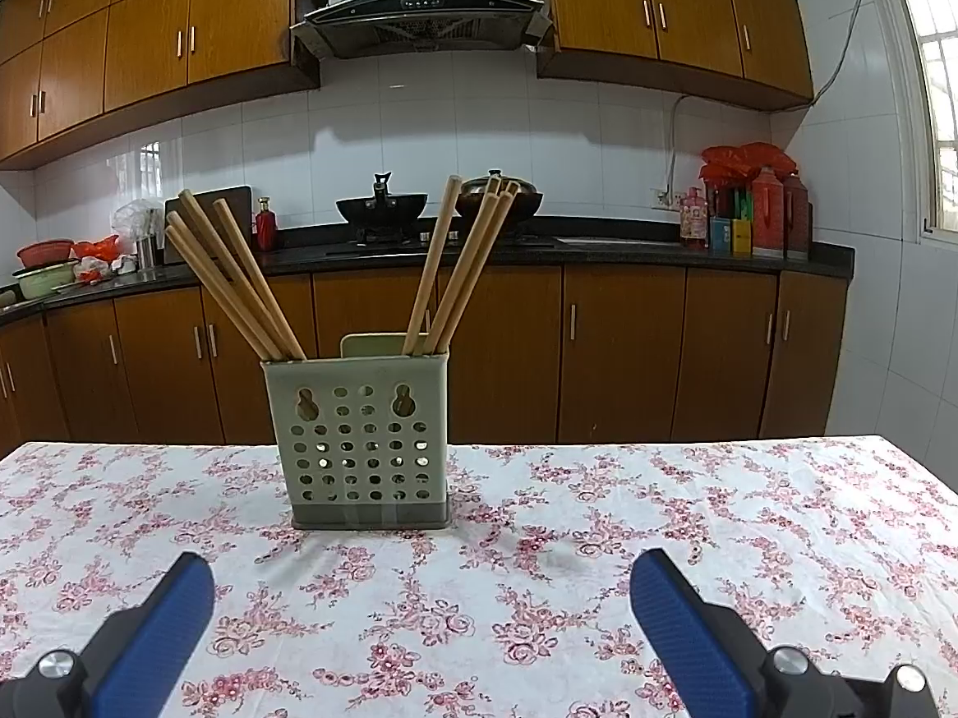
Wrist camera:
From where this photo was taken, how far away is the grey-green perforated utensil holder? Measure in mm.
364

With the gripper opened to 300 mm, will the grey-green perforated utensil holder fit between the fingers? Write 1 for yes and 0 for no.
1

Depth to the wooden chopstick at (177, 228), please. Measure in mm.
272

